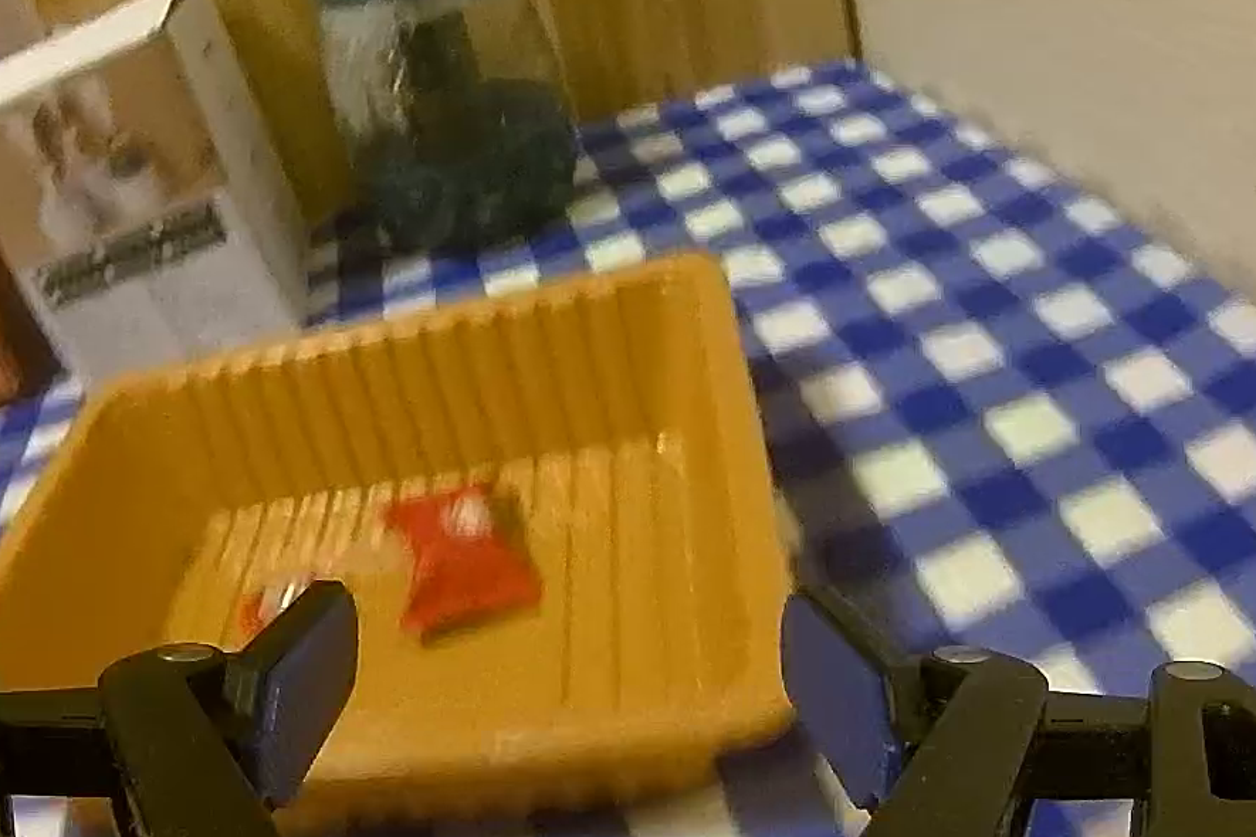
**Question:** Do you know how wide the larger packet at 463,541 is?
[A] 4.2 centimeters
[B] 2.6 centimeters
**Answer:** A

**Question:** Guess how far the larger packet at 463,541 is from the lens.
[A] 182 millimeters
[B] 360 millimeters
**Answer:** B

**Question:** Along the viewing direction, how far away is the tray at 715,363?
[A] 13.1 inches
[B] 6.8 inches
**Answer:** A

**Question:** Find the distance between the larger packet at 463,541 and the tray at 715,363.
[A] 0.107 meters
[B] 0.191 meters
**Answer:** A

